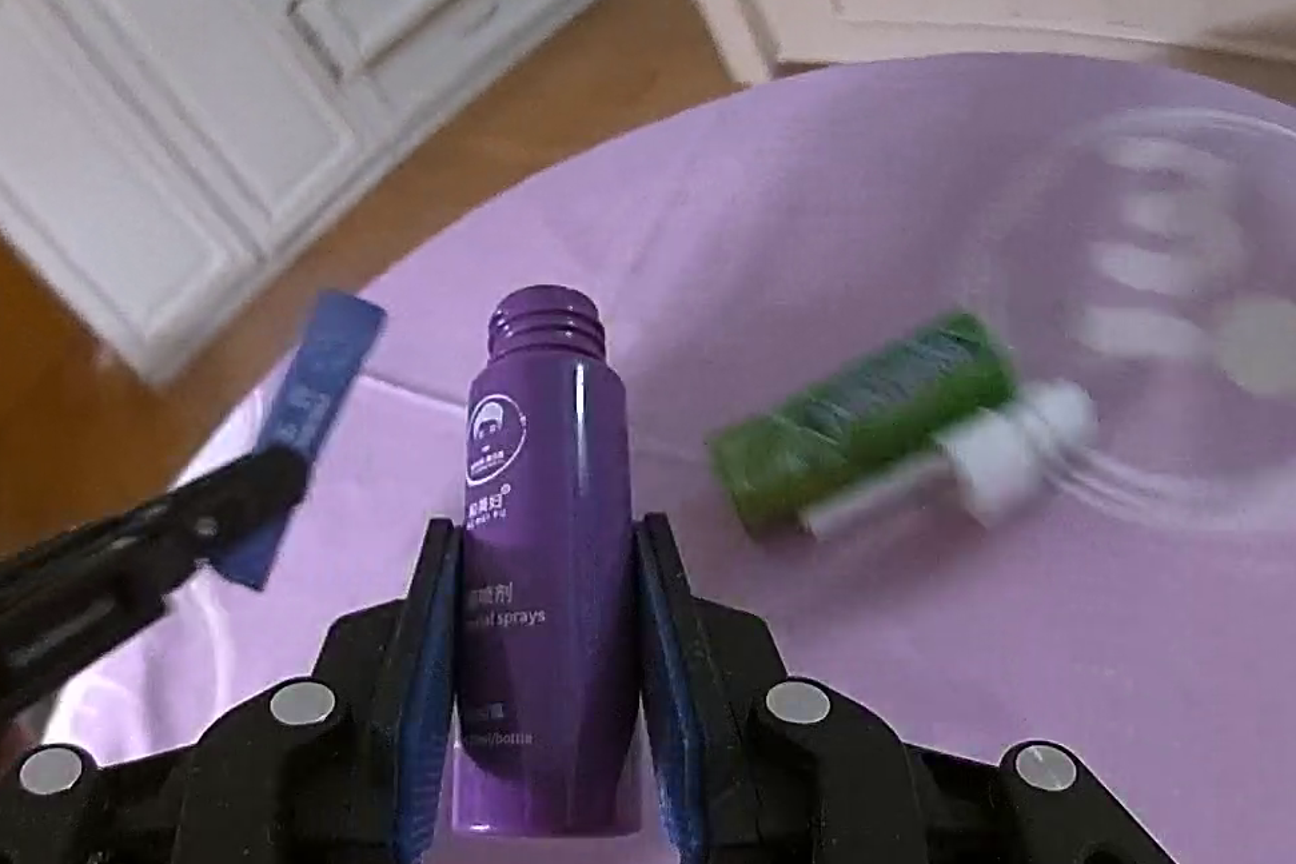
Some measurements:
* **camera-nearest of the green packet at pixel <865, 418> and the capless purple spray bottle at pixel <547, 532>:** capless purple spray bottle
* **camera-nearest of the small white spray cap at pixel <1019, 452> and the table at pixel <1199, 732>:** table
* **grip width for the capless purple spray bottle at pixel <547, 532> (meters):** 0.023
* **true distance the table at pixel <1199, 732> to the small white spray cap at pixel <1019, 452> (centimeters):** 8.8
